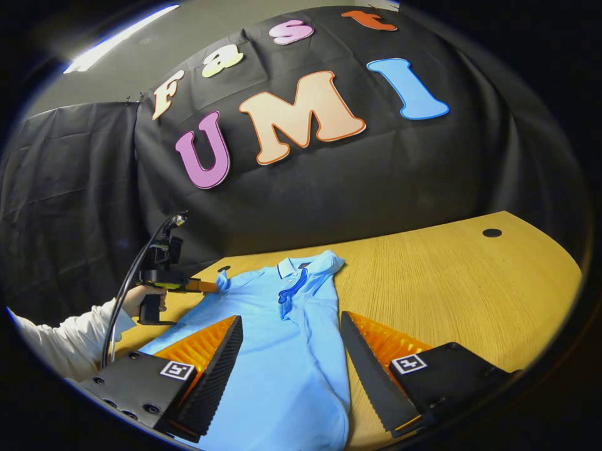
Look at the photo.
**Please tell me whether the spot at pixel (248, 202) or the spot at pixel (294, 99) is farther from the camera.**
spot at pixel (248, 202)

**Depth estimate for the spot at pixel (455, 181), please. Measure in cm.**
45.2

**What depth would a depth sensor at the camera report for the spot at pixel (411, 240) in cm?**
47.0

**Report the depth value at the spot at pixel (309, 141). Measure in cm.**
55.7

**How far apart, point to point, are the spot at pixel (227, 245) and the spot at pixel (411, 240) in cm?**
66.6

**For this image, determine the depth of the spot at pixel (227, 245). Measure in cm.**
77.9

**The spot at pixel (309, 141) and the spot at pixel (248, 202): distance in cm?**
31.2

